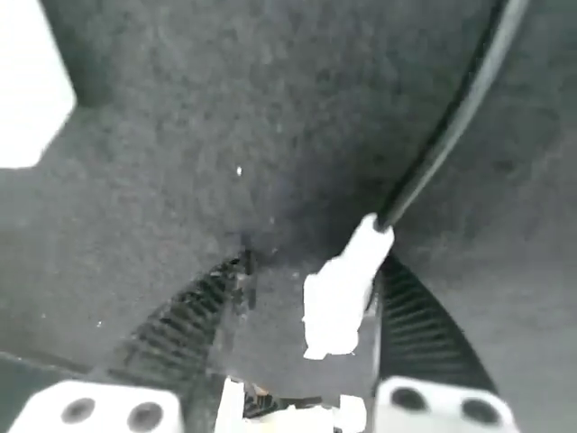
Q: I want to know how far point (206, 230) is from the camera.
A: 11.7 cm
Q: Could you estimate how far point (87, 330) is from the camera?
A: 17.3 cm
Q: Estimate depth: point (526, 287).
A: 12.7 cm
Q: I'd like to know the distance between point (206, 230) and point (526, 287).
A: 9.9 cm
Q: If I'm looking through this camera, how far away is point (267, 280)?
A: 13.5 cm
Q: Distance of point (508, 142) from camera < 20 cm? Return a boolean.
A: true
